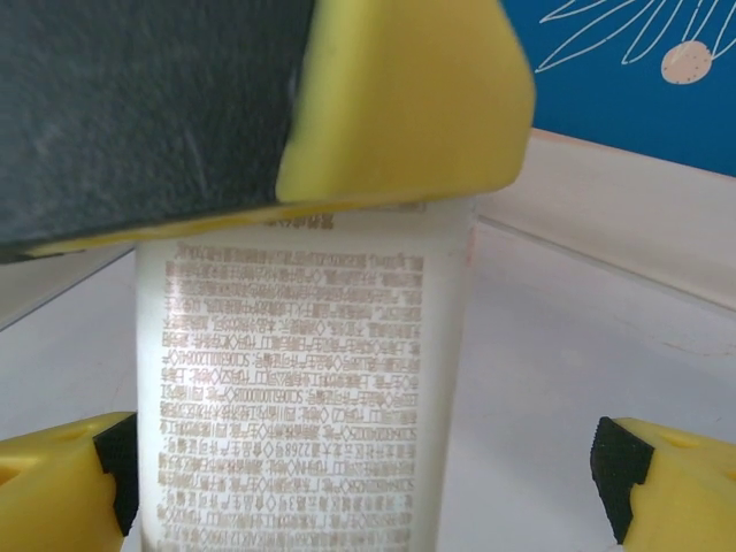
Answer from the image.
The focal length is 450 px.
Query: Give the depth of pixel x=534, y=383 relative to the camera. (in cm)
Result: I'd estimate 41.7 centimetres.
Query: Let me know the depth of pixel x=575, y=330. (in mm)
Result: Its depth is about 454 millimetres.
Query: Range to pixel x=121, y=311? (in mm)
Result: About 531 millimetres.
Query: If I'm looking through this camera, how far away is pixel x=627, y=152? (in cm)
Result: About 45.2 centimetres.
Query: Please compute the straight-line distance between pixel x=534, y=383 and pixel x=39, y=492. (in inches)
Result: My estimate is 16.2 inches.
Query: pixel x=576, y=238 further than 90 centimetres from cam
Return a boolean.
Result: false
